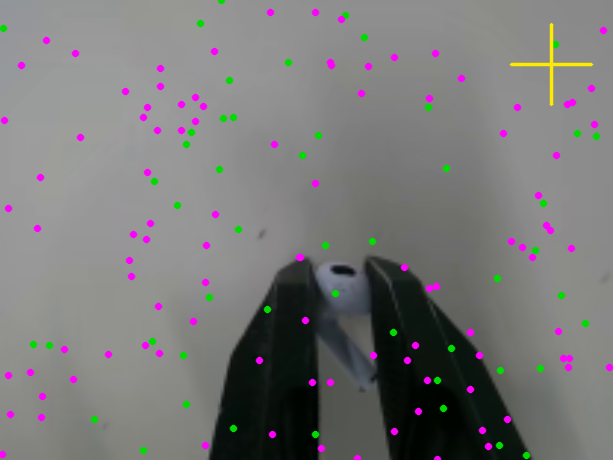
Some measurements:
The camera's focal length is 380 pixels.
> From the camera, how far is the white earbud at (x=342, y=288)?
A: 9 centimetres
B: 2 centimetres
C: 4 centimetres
A: 9 centimetres
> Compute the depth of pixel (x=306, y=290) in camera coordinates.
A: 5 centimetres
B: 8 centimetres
B: 8 centimetres
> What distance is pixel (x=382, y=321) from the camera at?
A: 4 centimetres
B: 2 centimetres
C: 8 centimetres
C: 8 centimetres
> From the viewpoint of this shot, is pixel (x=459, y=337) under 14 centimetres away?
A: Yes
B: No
A: Yes
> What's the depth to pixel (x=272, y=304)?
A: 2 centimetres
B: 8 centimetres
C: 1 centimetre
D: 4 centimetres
B: 8 centimetres
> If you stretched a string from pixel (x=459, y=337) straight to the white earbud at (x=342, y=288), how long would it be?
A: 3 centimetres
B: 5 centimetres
A: 3 centimetres
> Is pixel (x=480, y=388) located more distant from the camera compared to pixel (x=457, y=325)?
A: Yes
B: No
B: No
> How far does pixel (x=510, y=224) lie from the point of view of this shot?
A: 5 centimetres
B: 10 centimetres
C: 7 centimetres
B: 10 centimetres
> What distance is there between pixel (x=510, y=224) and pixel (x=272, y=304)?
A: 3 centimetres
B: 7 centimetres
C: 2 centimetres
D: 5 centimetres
B: 7 centimetres
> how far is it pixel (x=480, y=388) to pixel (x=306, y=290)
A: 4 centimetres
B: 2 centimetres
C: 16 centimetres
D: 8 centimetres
A: 4 centimetres
